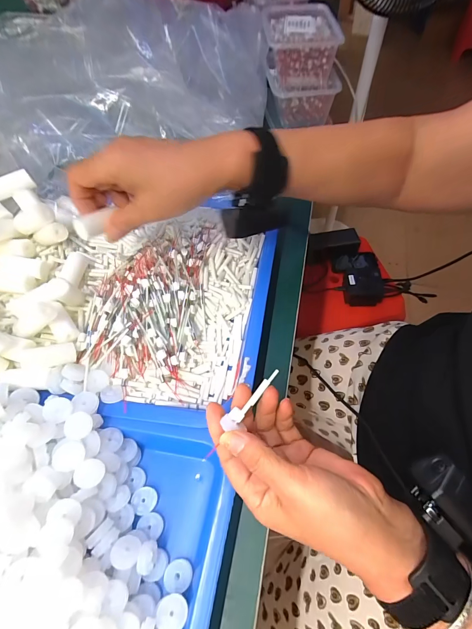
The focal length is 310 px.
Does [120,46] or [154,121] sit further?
[120,46]

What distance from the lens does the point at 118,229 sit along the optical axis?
302 mm

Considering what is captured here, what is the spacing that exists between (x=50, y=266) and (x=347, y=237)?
0.586m

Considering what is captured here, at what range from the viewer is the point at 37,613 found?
209mm

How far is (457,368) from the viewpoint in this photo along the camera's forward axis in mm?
285

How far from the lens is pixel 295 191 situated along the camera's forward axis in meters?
0.315

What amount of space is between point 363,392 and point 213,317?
10.28 inches

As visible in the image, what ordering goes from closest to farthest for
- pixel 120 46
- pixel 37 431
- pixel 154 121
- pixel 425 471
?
1. pixel 425 471
2. pixel 37 431
3. pixel 154 121
4. pixel 120 46

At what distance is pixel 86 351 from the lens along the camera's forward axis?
327 millimetres

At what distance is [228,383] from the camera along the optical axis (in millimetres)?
324

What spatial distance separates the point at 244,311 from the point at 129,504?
0.208m

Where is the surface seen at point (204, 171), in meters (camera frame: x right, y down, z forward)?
(-0.023, -0.119, 0.262)

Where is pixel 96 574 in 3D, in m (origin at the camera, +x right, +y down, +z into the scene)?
(-0.093, 0.180, 0.224)

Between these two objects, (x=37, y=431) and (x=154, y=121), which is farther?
(x=154, y=121)

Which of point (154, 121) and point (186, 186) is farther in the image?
point (154, 121)

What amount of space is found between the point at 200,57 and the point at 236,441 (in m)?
0.534

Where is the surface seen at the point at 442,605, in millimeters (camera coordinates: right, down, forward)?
(125, 175, 166)

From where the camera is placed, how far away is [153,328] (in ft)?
1.051

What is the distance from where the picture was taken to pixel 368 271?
0.646m

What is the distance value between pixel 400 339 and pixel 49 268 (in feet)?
1.576

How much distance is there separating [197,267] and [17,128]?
293 mm

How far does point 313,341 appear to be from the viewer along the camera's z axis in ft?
1.778

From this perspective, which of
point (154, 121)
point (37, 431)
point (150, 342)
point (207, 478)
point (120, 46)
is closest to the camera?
point (37, 431)
